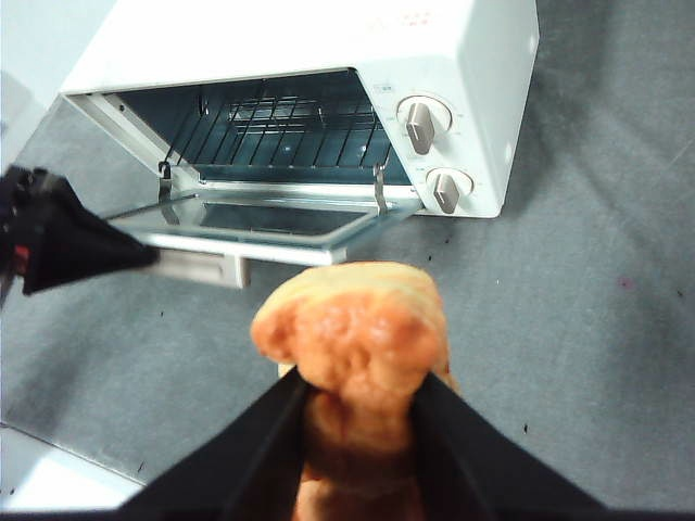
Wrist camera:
[request] dist the spot at (629, 68) to the bread near (353, 338) in cm? Tell me briefly.
[reply] Around 48.3 cm.
[request] So how far away from us is the spot at (433, 147) in this picture in cm? Answer in a sentence.
[reply] It's 34.4 cm away.
[request] How distant is the spot at (433, 147) from the spot at (5, 343) in cm? Answer in a sentence.
[reply] It's about 59.8 cm.
[request] Looking at this photo, what's the depth of the bread near (353, 338) in cm? Answer in a sentence.
[reply] It's roughly 9.6 cm from the lens.
[request] Is it the spot at (457, 377) or the spot at (8, 215) that's closer to the camera? Tell me briefly.
[reply] The spot at (8, 215), it seems.
